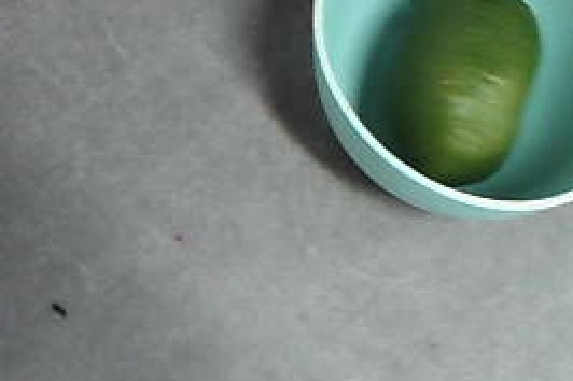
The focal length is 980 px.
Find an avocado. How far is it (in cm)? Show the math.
Pixel: (468, 54)
Opposite edges: (398, 61), (526, 99)
Span in the image = sqrt((526 - 398)**2 + (99 - 61)**2) = 134 px
Physical span ~ 4.8 cm
Depth = focal length * physical span / span in the image = 980 * 4.8 / 134 = 35.1 cm
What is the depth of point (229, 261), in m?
0.332
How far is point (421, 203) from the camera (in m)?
0.332
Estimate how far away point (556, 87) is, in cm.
37.8
